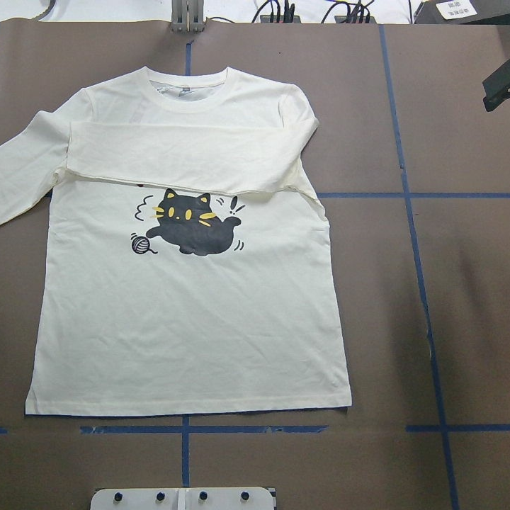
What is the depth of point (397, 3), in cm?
120.5
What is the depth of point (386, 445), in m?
0.754
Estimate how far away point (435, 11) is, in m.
1.107
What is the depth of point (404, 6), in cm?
119.7
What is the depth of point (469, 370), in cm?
79.3
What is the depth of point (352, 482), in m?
0.733
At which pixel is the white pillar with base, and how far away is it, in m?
(183, 498), 0.699 m
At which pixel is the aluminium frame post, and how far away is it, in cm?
(187, 15), 99.1 cm
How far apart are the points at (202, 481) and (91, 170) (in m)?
0.556
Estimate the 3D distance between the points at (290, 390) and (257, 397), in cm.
5.4
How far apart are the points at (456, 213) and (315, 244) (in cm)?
26.9
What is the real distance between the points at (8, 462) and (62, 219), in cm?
39.9
